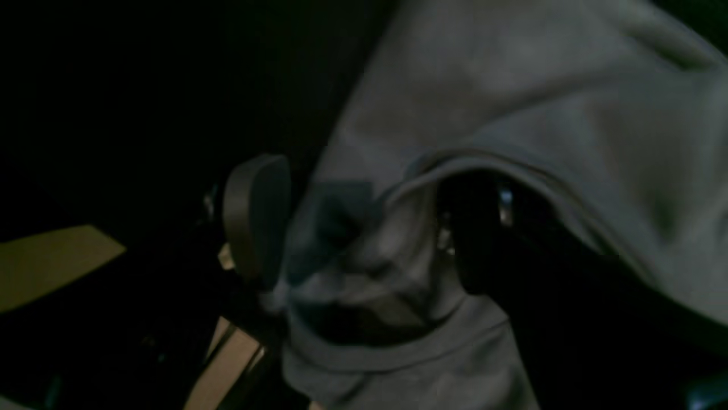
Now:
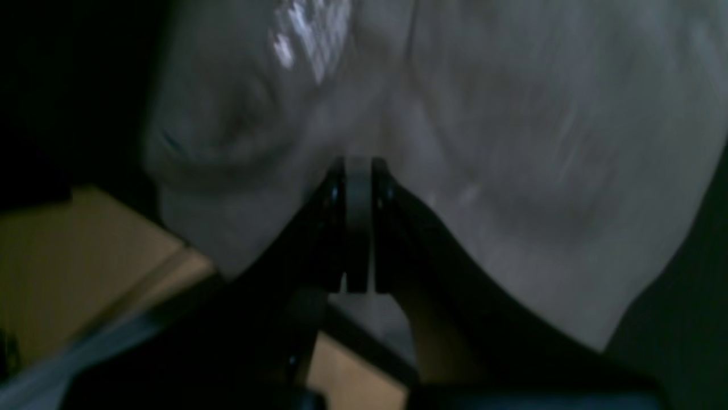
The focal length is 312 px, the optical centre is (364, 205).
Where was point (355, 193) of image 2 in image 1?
moved
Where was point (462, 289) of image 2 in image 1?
on the gripper
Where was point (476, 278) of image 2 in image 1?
on the gripper
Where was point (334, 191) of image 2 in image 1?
on the gripper
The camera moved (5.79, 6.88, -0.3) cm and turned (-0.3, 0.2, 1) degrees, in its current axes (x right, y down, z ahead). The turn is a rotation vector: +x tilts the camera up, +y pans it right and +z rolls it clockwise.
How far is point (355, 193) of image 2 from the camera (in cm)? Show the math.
Match in image 1: it moved, so can't triangulate
Estimated depth ≈ 9.5 cm
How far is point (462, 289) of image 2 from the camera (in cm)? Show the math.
Match in image 1: it moves with the camera, so can't triangulate
Estimated depth ≈ 6.1 cm
